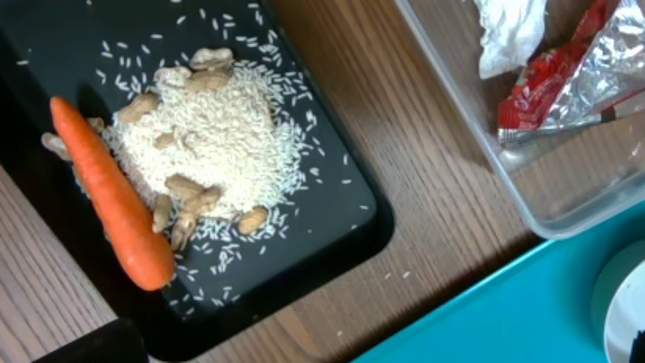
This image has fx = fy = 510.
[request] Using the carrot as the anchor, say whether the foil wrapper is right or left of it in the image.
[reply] right
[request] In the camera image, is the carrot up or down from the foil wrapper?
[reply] down
